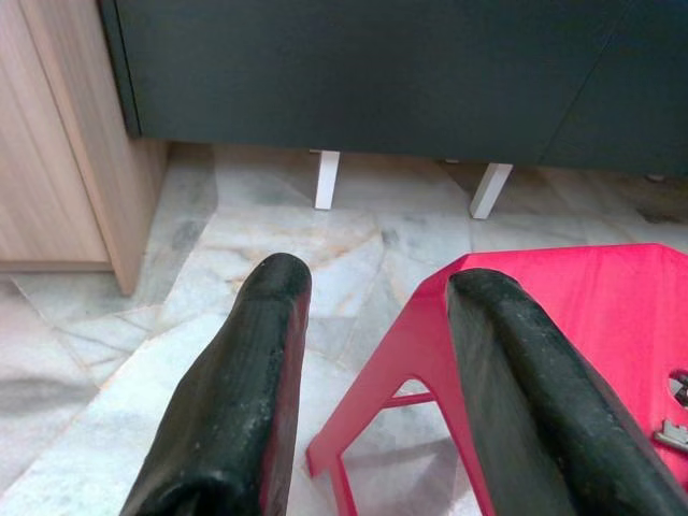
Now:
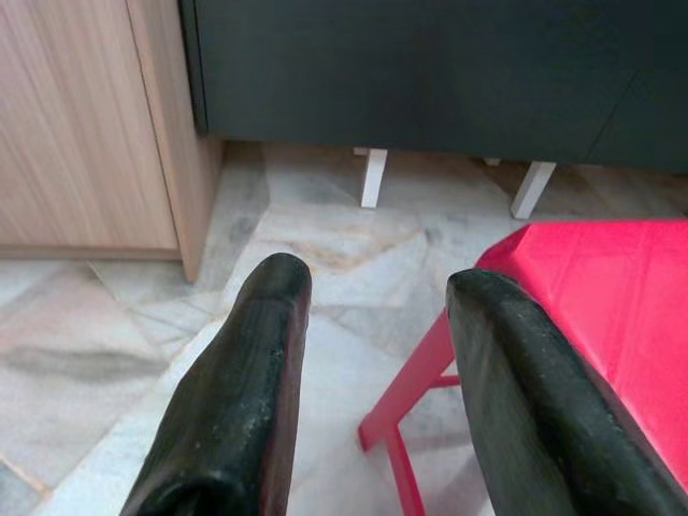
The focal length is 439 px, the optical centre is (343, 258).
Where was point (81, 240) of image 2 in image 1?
out of view
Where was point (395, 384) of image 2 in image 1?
[338, 412]
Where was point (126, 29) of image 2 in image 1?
[18, 20]
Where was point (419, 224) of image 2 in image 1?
[376, 226]
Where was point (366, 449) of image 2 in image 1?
[313, 475]
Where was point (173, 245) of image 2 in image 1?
[103, 257]
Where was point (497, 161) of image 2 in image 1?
[456, 160]
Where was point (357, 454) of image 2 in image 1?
[304, 480]
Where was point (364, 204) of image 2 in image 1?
[318, 206]
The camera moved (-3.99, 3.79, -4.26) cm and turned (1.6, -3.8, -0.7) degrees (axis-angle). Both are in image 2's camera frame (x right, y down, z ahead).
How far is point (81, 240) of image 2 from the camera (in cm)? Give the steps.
Same point in image 1: out of view, so can't triangulate
Depth by eye ≈ 74.6 cm
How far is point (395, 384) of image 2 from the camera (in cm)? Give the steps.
Same point in image 1: (338, 412)
Lens distortion: small
With the camera's turn undone = (338, 412) rotated by (-1.6, 3.8, 0.7) degrees = (365, 426)
Parallax in y = 426 − 384 = 42 px
Pixels from centre = 426 − 258 = 168 px
Depth = (focal length × move down − pixels from centre × move ahead) / parallax = (439 × 3.79 − 168 × (-4.26)) / 42 = (1663.81 − (-715.68)) / 42 = 2379.49 / 42 = 56.7 cm
